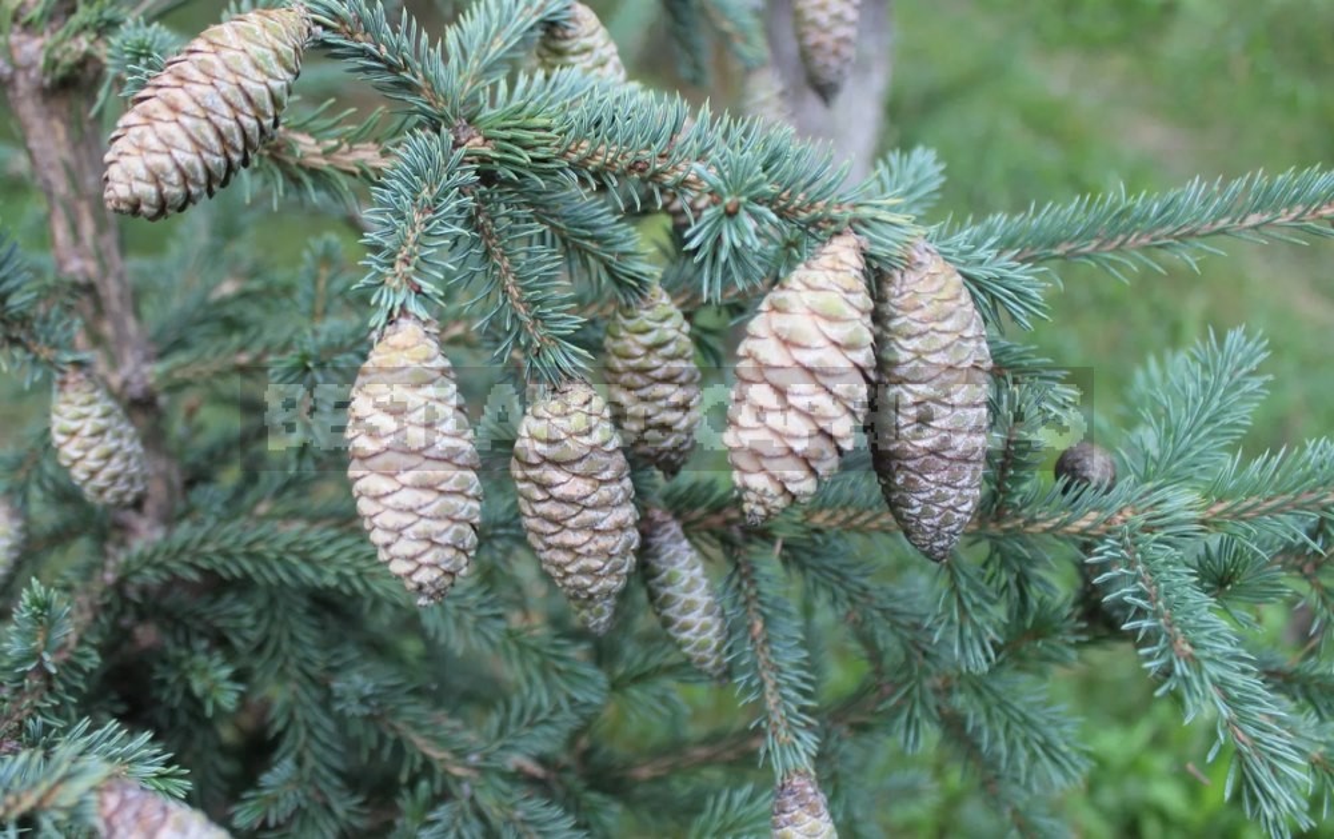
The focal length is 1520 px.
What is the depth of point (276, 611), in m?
0.398
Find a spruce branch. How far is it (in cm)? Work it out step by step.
Position in the image: (773, 663)
Edges: (746, 551), (797, 767)
Span in the image = sqrt((797 - 746)^2 + (767 - 551)^2) = 222 px
Real span: about 5.1 cm
Distance = focal length * real span / span in the image = 1520 * 5.1 / 222 = 34.9 cm
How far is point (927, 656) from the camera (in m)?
0.366
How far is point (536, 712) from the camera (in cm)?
39.5
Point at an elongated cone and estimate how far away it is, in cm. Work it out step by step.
Position in the image: (929, 402)
Edges: (923, 242), (934, 559)
Span in the image = sqrt((934 - 923)^2 + (559 - 242)^2) = 317 px
Real span: about 6.1 cm
Distance = focal length * real span / span in the image = 1520 * 6.1 / 317 = 29.2 cm
